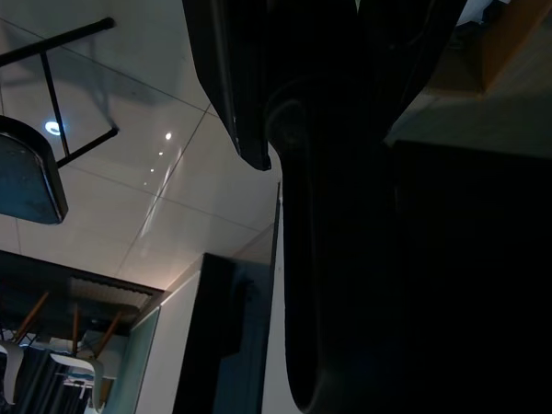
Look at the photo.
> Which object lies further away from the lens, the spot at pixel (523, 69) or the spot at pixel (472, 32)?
Ranking the spot at pixel (523, 69) and the spot at pixel (472, 32) by depth, the farther comes out as the spot at pixel (523, 69).
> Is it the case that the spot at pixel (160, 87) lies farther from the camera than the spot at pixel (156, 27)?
Yep
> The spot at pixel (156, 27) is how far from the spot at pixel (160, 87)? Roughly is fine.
The distance from the spot at pixel (160, 87) to the spot at pixel (156, 27) is 18 centimetres.
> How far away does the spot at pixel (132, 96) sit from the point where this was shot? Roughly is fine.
In camera coordinates, the spot at pixel (132, 96) has a depth of 105 centimetres.
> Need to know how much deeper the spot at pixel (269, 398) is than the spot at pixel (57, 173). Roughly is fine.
The additional distance from the camera to the spot at pixel (269, 398), beyond the spot at pixel (57, 173), is 13 centimetres.
